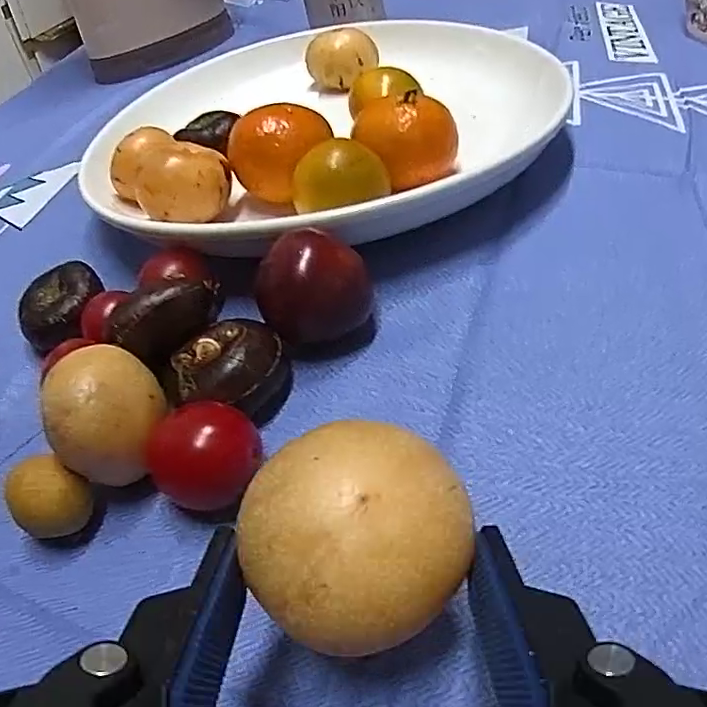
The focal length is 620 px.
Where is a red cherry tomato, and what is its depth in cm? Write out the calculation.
Position in the image: (205, 448)
Edge pixels: (171, 500), (233, 407)
Size in pixels = √((233 − 171)² + (500 − 407)²) = 112 px
Actual size ≈ 3.1 cm
Distance = focal length × actual size ÷ size in pixels = 620 × 3.1 ÷ 112 = 17.2 cm
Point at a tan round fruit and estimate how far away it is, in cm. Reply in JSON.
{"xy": [355, 529], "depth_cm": 10.2}
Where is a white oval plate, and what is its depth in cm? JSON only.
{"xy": [505, 91], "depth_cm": 30.6}
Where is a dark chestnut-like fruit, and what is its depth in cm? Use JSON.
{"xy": [55, 299], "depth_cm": 23.5}
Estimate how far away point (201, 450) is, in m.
0.16
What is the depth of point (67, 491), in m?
0.17
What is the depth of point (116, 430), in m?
0.16
